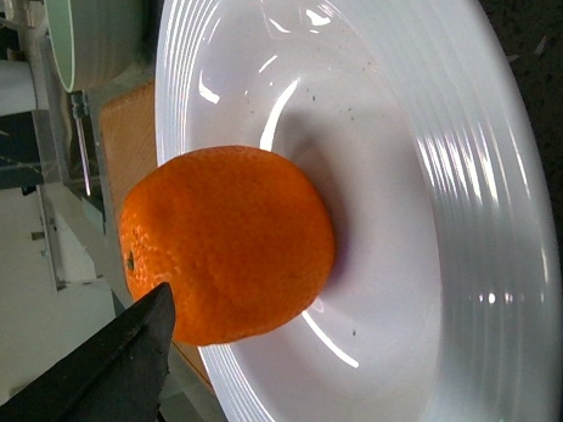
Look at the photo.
Operator: depth from camera for the spot at (215, 213)
Answer in a sentence.
Robot: It's 150 mm away.
Operator: Am I right that the spot at (544, 291) is closer to the camera than the spot at (528, 26), or not?
Robot: yes
Operator: Could you check if the spot at (167, 61) is closer to the camera than 100 mm?
Robot: no
Operator: Who's closer to the camera, the spot at (562, 324) or the spot at (411, 271)? Answer in a sentence.
Robot: That's the spot at (562, 324).
Operator: How far is the spot at (528, 26) located from the spot at (215, 213)? Tell me briefly.
Robot: roughly 99 mm
Operator: Checking: how far is the spot at (507, 255) from my camera right now? Tell me briefly.
Robot: Somewhere near 78 mm.
Operator: What distance separates the spot at (562, 324) from the spot at (411, 271)? Tell me briefly.
Robot: Best guess: 73 mm.
